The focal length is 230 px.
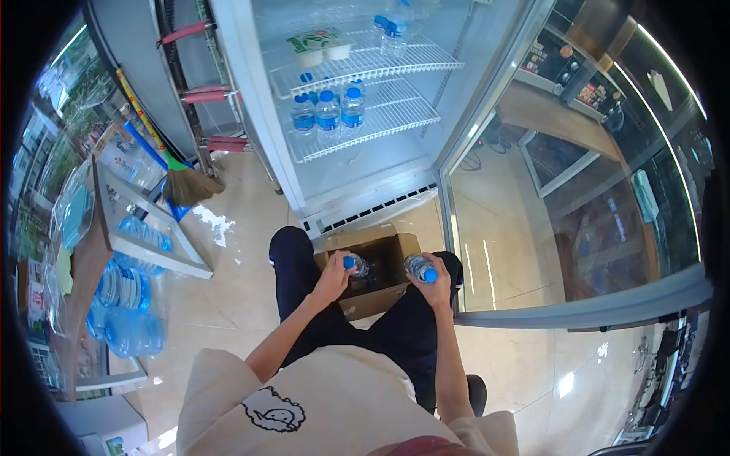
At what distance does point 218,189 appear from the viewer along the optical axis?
1.133m

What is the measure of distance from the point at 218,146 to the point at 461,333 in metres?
1.470

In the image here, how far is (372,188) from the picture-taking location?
0.866 m

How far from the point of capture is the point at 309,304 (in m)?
0.518

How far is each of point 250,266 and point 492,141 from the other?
1.702 metres

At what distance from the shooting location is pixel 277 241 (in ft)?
2.154

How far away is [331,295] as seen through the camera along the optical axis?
53.9 centimetres

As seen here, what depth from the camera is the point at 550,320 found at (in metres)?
0.304

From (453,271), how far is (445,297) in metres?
0.112

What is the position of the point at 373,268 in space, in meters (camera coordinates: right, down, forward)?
(0.047, 0.190, 1.072)

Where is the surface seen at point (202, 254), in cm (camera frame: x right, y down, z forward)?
(-85.1, 14.3, 102.0)

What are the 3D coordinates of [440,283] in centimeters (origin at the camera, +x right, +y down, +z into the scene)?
(19.0, 13.8, 54.0)

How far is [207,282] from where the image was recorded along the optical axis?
968 millimetres

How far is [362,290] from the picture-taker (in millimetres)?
1054

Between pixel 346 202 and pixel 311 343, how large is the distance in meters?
0.509

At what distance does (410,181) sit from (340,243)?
14.72 inches

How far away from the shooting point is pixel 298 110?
507 millimetres
